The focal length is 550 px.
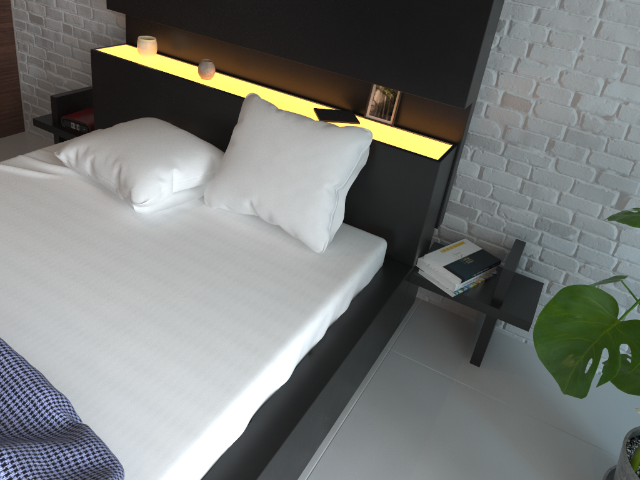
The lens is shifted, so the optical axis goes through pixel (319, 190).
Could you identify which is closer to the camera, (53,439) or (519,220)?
(53,439)

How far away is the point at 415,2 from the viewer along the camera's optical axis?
1.84m

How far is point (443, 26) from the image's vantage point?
5.97 ft

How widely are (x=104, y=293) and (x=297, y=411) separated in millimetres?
630

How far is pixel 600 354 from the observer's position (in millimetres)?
1134

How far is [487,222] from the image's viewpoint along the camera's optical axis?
7.17ft

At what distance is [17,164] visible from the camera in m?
2.14

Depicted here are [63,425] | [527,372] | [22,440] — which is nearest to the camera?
[22,440]

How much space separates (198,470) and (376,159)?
46.0 inches

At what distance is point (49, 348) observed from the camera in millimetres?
1345

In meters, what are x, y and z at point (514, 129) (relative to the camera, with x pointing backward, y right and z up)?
(-2.01, 0.71, 0.22)

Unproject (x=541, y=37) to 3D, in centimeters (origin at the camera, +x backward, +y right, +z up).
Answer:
(-186, 75, 52)

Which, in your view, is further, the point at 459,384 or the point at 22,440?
the point at 459,384

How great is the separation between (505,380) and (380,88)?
120 centimetres

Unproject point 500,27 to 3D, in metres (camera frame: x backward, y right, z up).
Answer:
(-1.92, 0.63, 0.57)

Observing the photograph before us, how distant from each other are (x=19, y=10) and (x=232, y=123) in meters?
1.71

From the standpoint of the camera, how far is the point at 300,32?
6.81ft

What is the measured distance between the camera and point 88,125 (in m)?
2.72

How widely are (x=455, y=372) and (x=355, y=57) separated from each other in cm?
123

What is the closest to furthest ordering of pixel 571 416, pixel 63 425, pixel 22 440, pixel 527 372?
pixel 22 440, pixel 63 425, pixel 571 416, pixel 527 372

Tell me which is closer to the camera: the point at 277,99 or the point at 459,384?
the point at 459,384

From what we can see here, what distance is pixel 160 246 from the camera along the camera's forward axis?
1.79 m

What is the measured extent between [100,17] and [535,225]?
2278mm
